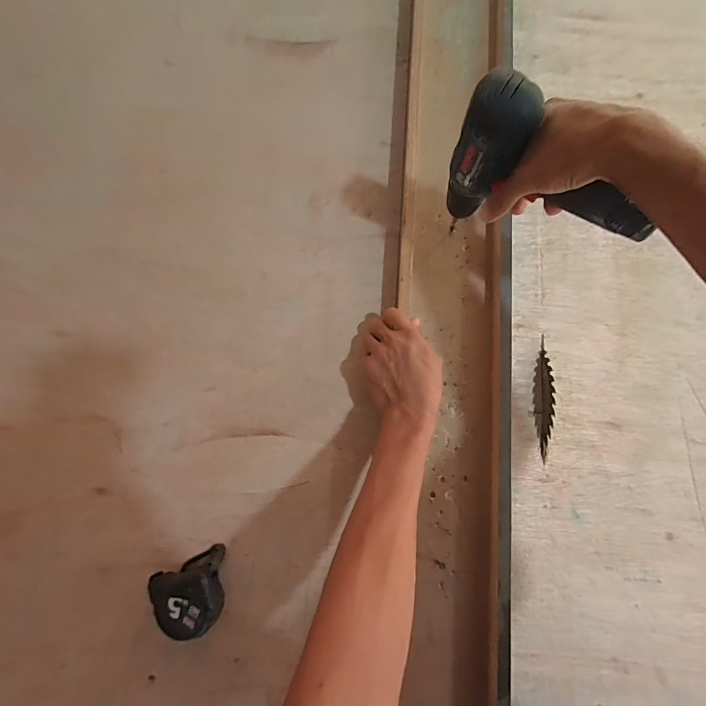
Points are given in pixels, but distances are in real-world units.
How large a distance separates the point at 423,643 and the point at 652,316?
0.496 m

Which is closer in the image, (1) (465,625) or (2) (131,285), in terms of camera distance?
(1) (465,625)

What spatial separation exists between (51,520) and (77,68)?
59.4 centimetres

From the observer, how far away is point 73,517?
47.7cm

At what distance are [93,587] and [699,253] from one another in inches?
26.07

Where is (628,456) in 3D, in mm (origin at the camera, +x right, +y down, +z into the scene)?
(345, 129, 487)

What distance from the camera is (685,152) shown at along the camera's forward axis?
236 mm

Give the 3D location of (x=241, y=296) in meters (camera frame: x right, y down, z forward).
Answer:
(-0.144, -0.073, 0.502)

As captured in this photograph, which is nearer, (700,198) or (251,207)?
(700,198)

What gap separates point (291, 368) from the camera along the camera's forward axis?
0.496 m

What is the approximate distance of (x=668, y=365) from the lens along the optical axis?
501 millimetres

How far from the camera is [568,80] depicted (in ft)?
1.861

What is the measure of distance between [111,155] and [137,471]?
1.353 feet

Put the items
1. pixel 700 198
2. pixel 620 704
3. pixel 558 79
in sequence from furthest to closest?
1. pixel 558 79
2. pixel 620 704
3. pixel 700 198

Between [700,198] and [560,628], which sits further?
[560,628]

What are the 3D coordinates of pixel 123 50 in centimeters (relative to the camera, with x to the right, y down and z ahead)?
(-32.2, -42.4, 54.4)

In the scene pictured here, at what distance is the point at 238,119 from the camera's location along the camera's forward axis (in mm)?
535

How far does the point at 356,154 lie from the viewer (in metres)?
0.550

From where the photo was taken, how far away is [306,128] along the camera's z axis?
54.5 cm

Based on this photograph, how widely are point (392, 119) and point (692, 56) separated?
0.453 metres

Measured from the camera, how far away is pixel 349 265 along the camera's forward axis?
0.522 meters

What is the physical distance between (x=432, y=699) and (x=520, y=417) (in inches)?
13.09

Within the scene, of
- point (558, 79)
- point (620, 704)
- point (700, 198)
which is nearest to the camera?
point (700, 198)
